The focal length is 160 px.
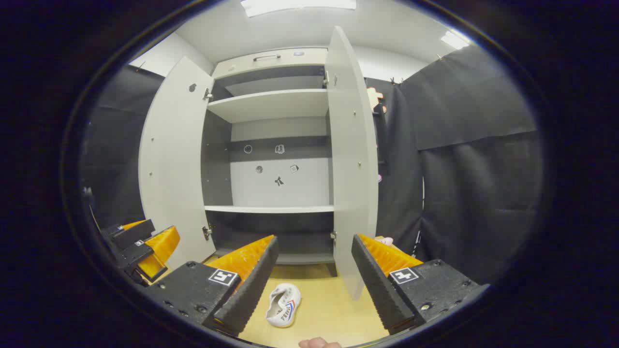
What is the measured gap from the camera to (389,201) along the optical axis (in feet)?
3.209

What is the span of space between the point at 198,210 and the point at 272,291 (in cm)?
39.9

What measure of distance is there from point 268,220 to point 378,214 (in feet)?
2.415

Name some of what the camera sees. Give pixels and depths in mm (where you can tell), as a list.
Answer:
- table (333, 309)
- shoe cabinet (271, 107): 581 mm

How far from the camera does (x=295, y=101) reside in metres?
0.550

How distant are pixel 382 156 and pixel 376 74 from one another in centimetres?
90.7

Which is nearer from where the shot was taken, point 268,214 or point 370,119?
point 370,119

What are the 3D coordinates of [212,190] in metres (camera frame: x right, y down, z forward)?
(-0.404, 0.058, 0.539)

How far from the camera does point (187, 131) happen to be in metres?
0.368

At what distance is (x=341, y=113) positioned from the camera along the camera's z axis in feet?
1.077

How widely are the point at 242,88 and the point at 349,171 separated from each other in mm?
719

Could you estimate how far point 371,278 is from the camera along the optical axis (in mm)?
79

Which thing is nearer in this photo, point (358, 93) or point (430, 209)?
point (358, 93)

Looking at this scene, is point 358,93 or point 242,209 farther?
point 242,209

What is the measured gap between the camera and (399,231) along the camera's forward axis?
0.983 metres

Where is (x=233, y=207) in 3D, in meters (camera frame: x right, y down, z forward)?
(-0.267, 0.116, 0.480)

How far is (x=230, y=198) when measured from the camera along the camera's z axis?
2.343 ft

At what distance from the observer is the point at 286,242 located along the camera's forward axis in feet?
1.855
